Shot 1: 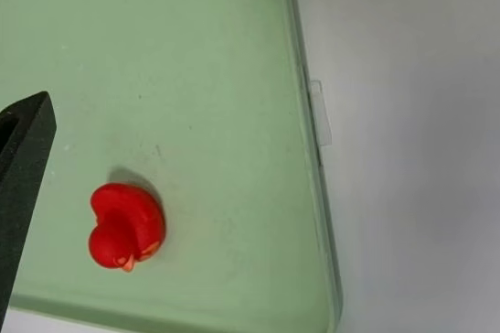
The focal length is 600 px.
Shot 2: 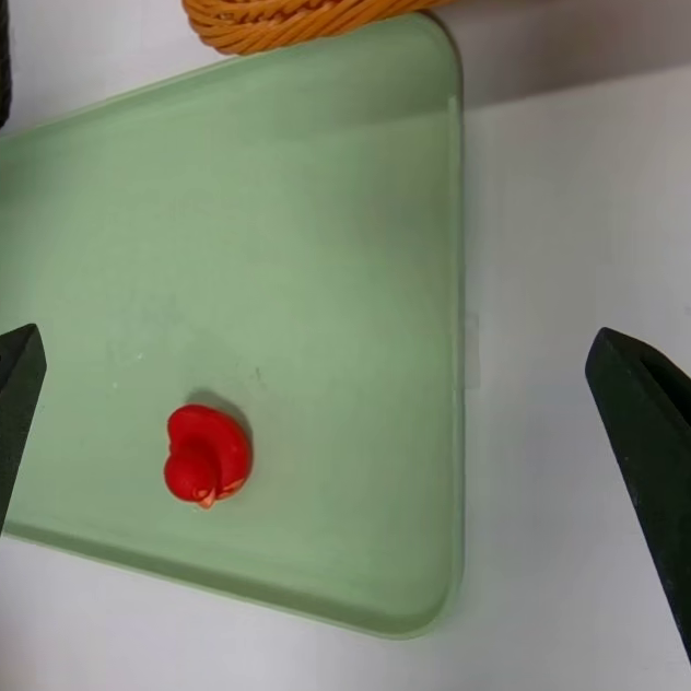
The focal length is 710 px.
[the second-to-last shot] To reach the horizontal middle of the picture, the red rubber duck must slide right.
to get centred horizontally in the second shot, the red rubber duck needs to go right.
